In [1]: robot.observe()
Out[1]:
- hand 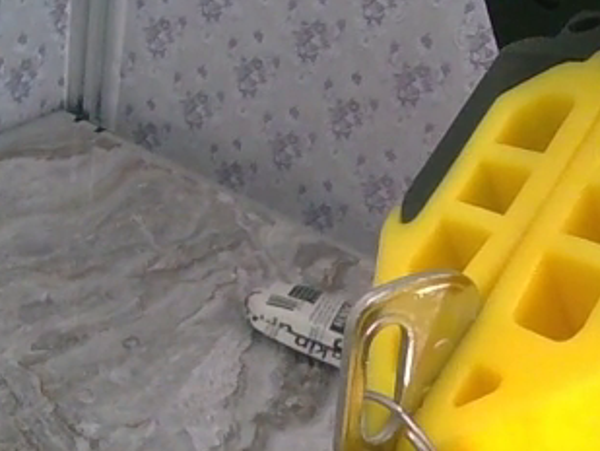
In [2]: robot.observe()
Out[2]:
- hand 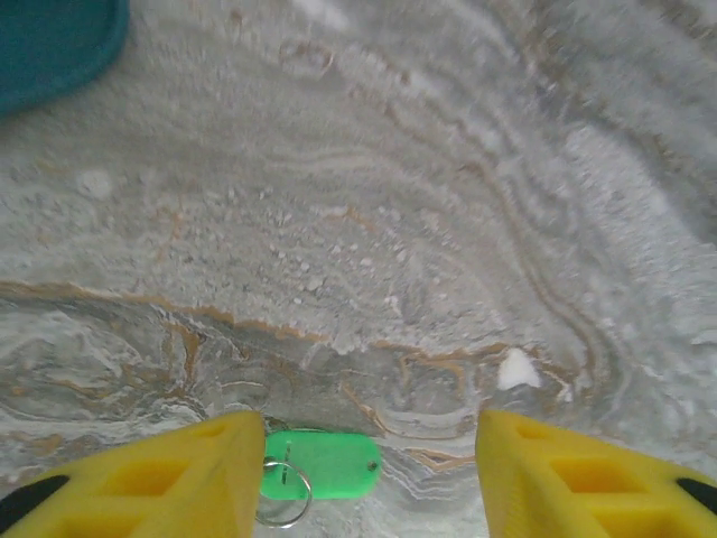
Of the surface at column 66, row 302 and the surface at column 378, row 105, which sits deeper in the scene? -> The surface at column 378, row 105.
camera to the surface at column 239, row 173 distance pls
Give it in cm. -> 16.4 cm.
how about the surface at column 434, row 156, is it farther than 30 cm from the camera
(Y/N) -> N.
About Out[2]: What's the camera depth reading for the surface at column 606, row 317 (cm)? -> 21.0 cm.
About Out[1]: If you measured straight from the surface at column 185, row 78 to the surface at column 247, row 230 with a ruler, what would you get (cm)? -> 21.6 cm.
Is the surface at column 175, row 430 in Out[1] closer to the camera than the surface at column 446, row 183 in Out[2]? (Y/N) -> N.
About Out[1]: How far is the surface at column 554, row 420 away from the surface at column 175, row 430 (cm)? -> 50.2 cm.
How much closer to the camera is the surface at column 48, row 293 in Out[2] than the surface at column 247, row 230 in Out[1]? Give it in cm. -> 63.5 cm.
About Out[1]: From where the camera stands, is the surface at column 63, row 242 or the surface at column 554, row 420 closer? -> The surface at column 554, row 420.
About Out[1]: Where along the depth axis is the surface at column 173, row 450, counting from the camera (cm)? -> 54.2 cm.
